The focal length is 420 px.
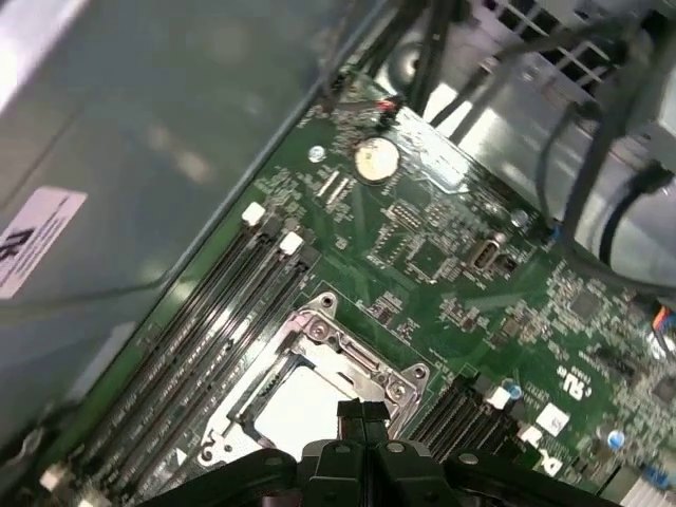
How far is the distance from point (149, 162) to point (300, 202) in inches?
3.71

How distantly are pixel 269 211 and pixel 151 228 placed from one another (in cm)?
6.6

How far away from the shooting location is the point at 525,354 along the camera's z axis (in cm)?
20.4

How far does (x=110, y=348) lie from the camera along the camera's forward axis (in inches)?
7.63

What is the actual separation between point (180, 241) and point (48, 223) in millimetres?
86

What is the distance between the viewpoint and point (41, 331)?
4.86 inches

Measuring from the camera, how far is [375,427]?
136 mm

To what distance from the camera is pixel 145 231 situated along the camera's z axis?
0.458ft

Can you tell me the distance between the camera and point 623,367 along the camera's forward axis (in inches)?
8.00

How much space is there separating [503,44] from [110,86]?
0.663 ft

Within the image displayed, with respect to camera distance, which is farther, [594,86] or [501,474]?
[594,86]

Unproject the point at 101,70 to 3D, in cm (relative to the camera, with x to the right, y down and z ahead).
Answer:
(-4.3, -3.4, 7.4)

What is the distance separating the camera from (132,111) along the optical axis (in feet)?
0.30

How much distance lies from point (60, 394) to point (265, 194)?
0.13m

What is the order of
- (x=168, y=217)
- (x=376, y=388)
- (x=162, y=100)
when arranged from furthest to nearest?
(x=376, y=388) → (x=168, y=217) → (x=162, y=100)

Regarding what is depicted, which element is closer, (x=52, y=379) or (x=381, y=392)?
(x=52, y=379)

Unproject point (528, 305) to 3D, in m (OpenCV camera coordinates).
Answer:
(0.093, 0.023, 0.203)

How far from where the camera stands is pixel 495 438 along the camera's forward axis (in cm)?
19.9

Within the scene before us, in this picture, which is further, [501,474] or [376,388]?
[376,388]

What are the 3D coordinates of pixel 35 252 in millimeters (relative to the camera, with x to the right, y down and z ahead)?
(-69, -1, 95)

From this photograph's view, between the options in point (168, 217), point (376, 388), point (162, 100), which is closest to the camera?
point (162, 100)

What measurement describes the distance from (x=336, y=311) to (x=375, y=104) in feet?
0.33

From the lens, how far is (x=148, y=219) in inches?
5.35
